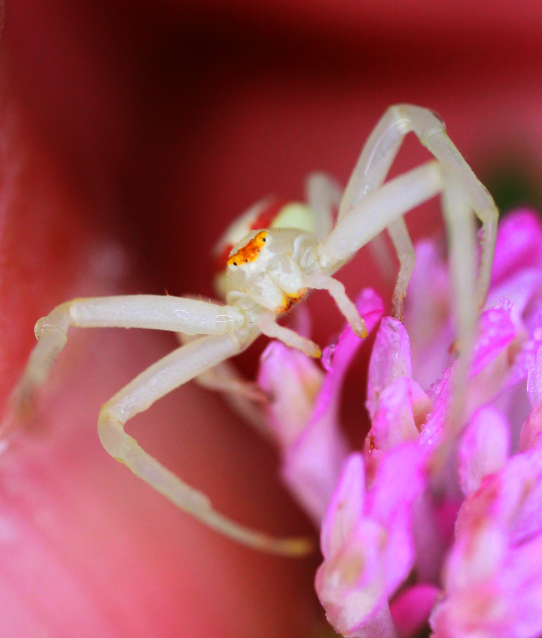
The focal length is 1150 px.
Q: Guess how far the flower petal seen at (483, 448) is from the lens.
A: Close to 3.2 cm.
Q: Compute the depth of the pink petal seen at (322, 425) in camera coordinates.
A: Approximately 3.8 cm.
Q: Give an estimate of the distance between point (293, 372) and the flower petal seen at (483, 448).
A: Somewhere around 0.8 cm.
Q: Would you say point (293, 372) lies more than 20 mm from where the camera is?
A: Yes.
